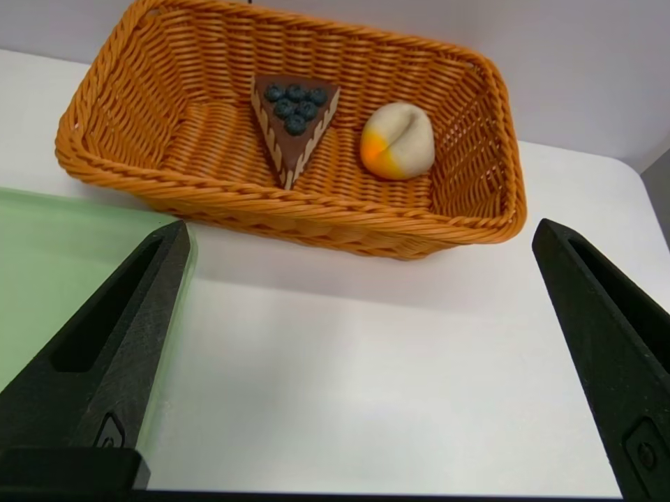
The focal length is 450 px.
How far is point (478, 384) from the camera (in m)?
0.32
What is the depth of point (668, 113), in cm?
42.3
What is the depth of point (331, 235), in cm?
33.2
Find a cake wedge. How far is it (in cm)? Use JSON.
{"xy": [292, 123], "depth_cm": 33.7}
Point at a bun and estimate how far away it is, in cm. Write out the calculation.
Pixel: (398, 141)
Endpoints: (393, 102), (400, 179)
Apparent span = sqrt((400 - 393)**2 + (179 - 102)**2) = 77 px
Real span ~ 6.5 cm
Depth = focal length * real span / apparent span = 450 * 6.5 / 77 = 38.0 cm
